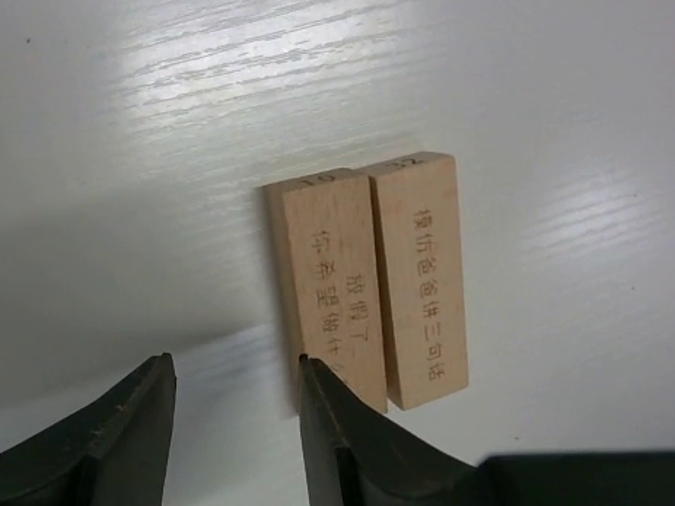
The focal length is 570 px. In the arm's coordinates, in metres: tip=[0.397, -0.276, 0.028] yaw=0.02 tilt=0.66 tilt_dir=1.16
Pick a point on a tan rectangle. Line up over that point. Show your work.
Tan rectangle: at (417, 218)
Spot straight below the gripper: (216, 345)
Offset right in the picture ≈ 0.054 m
Offset up in the picture ≈ 0.036 m
Picture right, in the arm's axes = (cos(yaw), sin(yaw)) = (cos(0.02), sin(0.02)) = (1.000, 0.020)
Picture up, in the arm's axes = (-sin(yaw), cos(yaw)) = (-0.020, 1.000)
Move = offset right * picture right + offset up * picture up = 0.054 * (1.000, 0.020) + 0.036 * (-0.020, 1.000) = (0.053, 0.037) m
Goal = tip + move = (0.397, -0.276) + (0.053, 0.037) = (0.450, -0.239) m
Length of the move = sqrt(0.053^2 + 0.037^2) = 0.065 m
Lined up before the move (within 0.02 m)? 0.065 >= 0.02, so no
